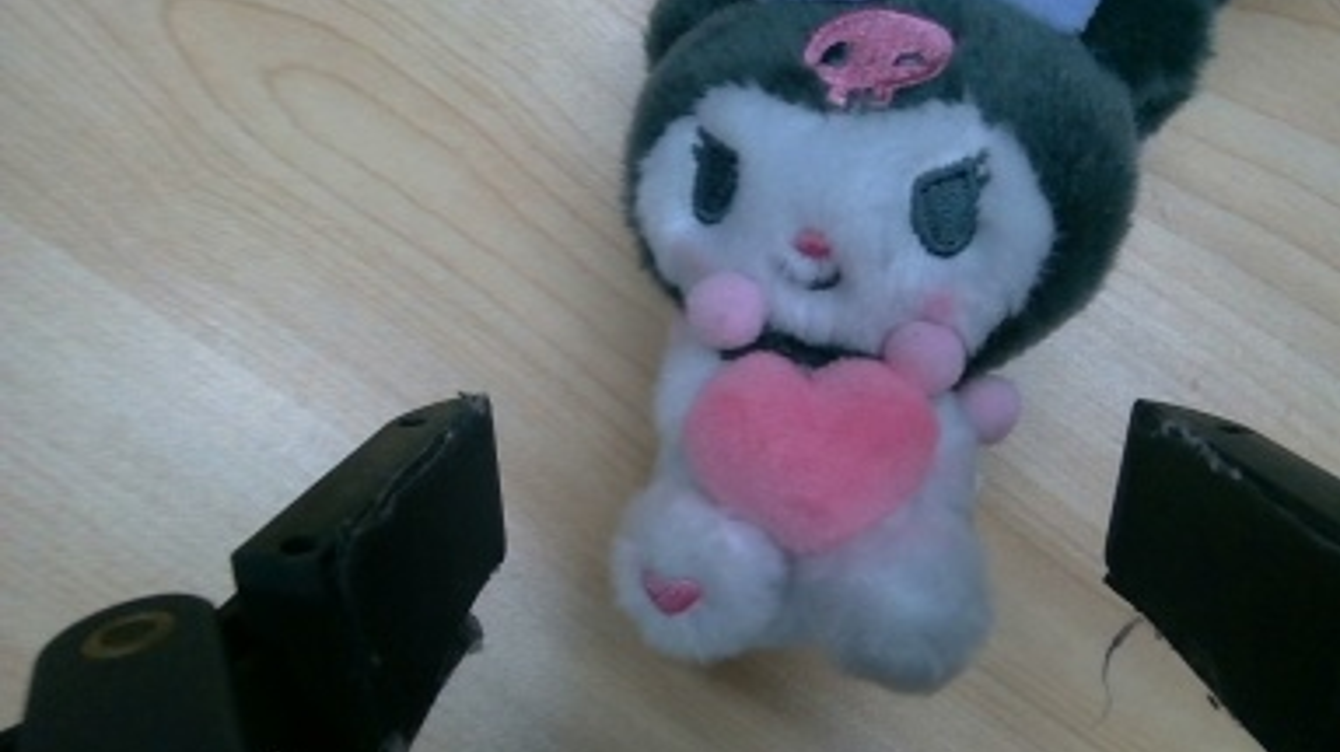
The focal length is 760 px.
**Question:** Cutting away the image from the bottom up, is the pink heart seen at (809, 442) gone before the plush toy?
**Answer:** Yes.

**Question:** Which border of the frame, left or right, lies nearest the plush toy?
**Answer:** Right.

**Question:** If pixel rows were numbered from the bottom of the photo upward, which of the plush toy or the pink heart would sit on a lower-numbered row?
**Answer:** The pink heart.

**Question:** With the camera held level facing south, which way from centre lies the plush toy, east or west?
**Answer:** West.

